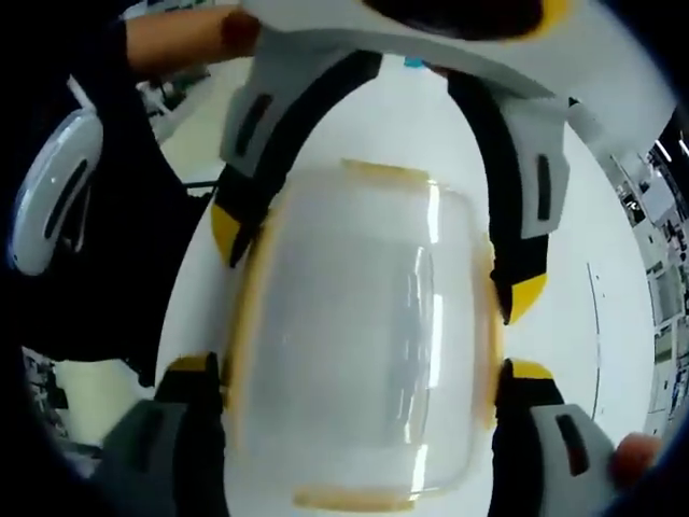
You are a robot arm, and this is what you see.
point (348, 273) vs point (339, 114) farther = point (339, 114)
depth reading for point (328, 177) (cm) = 24.5
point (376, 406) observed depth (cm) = 15.4
